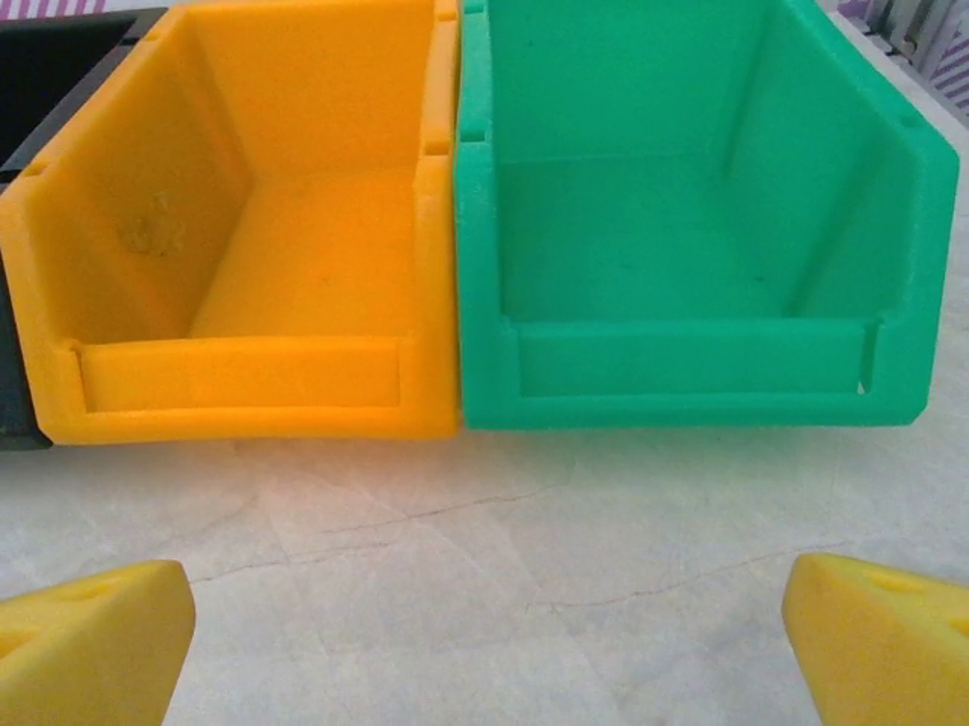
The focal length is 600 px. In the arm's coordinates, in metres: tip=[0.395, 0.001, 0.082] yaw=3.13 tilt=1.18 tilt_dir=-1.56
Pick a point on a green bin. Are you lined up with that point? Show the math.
Green bin: at (682, 227)
Spot straight below the gripper: (504, 695)
Offset right in the picture ≈ 0.080 m
Offset up in the picture ≈ 0.174 m
Picture right, in the arm's axes = (cos(yaw), sin(yaw)) = (cos(3.13), sin(3.13)) = (-1.000, 0.012)
Picture up, in the arm's axes = (-sin(yaw), cos(yaw)) = (-0.012, -1.000)
Move = offset right × picture right + offset up × picture up = 0.080 × (-1.000, 0.012) + 0.174 × (-0.012, -1.000) = (-0.082, -0.173) m
Goal = tip + move = (0.395, 0.001) + (-0.082, -0.173) = (0.313, -0.172) m
Distance to move = √((-0.082)² + (-0.173)²) = 0.191 m
Lined up (within 0.02 m)? 0.191 ≥ 0.02, so no
